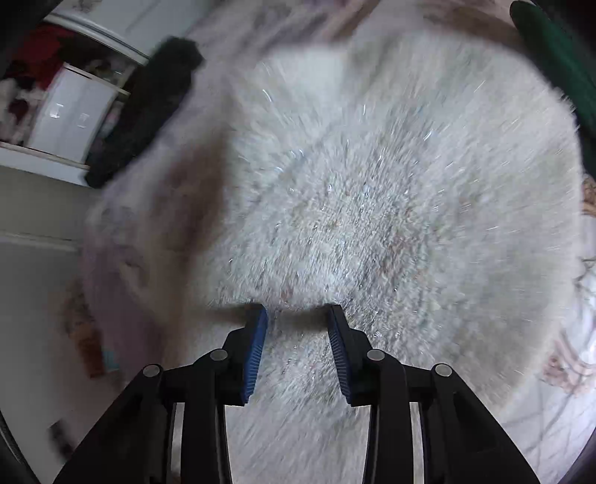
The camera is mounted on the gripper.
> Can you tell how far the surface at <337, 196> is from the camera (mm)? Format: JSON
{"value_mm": 149}
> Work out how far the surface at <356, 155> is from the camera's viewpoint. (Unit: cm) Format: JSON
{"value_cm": 14.5}
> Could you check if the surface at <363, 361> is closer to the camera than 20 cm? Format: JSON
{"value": true}
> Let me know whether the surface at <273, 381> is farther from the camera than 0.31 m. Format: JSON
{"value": false}
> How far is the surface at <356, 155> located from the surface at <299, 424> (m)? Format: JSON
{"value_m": 0.211}
